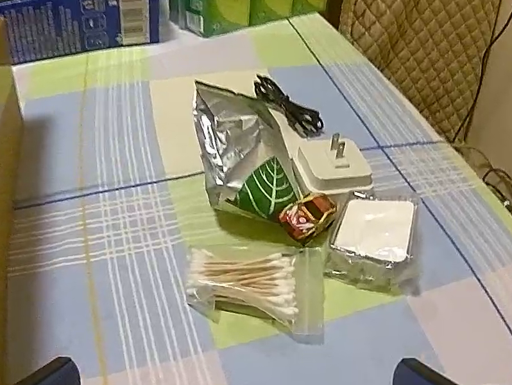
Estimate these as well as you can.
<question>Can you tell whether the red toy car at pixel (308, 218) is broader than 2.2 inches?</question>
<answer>no</answer>
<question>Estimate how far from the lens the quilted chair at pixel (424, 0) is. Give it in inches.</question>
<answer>The quilted chair at pixel (424, 0) sits about 30.8 inches away.</answer>
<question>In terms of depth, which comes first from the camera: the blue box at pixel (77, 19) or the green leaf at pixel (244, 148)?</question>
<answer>The green leaf is the nearer one.</answer>
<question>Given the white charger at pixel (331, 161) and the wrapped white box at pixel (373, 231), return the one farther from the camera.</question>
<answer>The white charger is more distant.</answer>
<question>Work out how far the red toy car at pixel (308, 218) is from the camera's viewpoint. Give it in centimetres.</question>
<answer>35.7 centimetres from the camera.</answer>
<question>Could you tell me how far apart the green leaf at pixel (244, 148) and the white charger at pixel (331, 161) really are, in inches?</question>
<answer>It comes to 3.0 inches.</answer>
